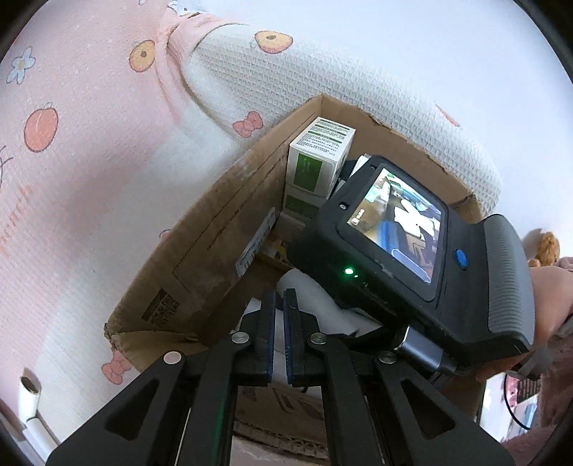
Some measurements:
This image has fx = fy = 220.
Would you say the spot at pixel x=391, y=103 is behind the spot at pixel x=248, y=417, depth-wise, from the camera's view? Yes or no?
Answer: Yes.
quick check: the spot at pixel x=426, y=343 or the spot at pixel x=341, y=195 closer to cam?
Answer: The spot at pixel x=426, y=343.
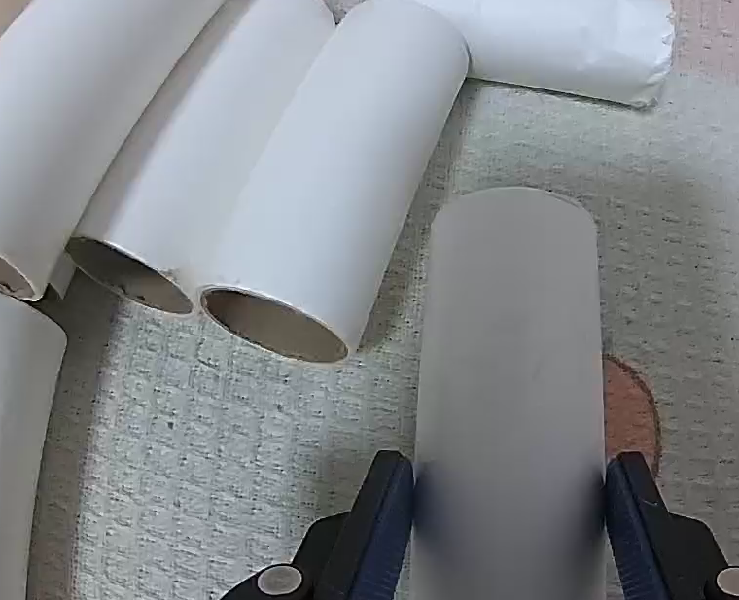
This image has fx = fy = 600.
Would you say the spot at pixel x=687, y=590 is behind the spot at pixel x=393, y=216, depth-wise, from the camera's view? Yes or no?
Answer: No.
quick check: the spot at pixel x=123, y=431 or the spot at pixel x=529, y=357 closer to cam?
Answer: The spot at pixel x=529, y=357.
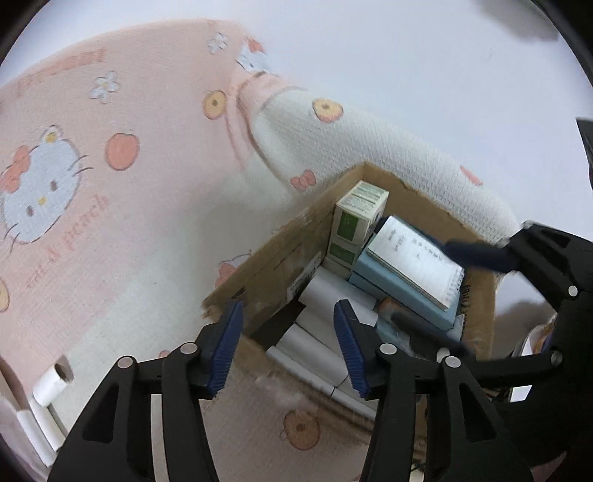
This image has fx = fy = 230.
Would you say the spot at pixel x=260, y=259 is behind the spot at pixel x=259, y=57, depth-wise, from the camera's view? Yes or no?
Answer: No.
